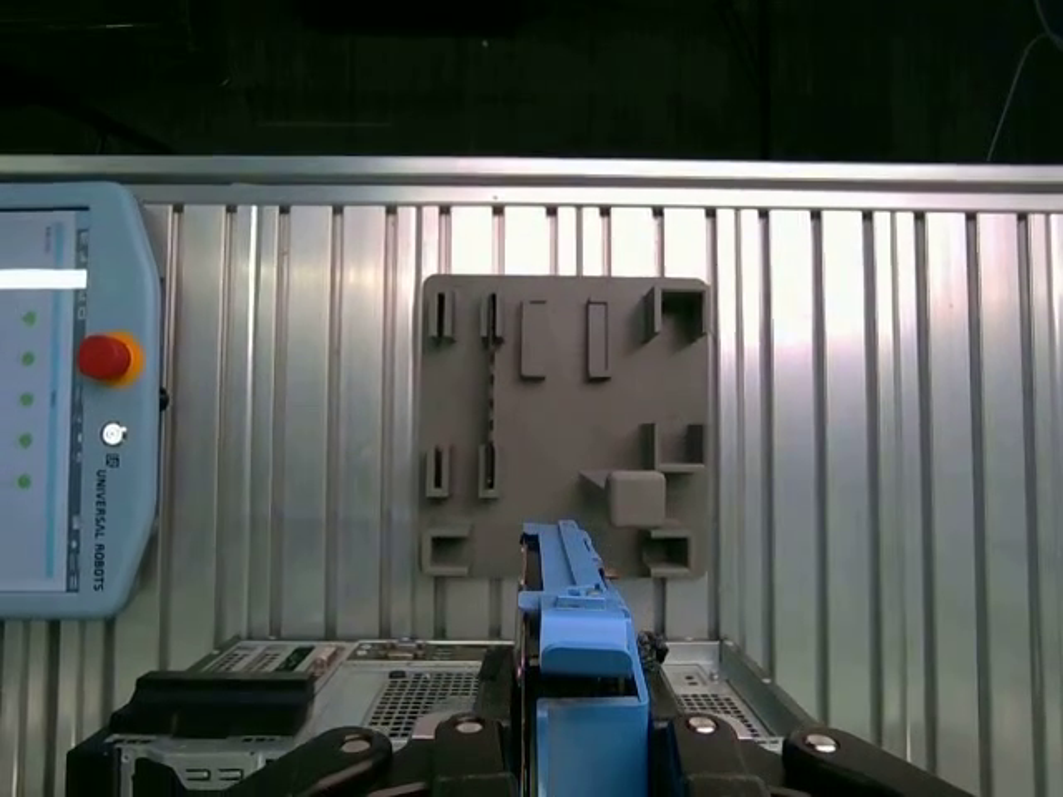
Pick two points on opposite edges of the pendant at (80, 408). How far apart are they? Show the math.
True size ≈ 28.9 cm
Opposite edges: (80, 185), (80, 616)
Size in pixels = 616 − 185 = 431 px
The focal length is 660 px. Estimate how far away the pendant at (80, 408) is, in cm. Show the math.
Depth = focal length × true size / size in pixels = 660 × 28.9 / 431 = 44.3 cm
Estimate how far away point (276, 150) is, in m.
1.298
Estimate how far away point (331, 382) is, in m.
0.477
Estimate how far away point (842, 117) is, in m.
1.331
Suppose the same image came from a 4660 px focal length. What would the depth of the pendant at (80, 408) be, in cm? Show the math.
Depth = focal length × true size / size in pixels = 4660 × 28.9 / 431 = 312.5 cm
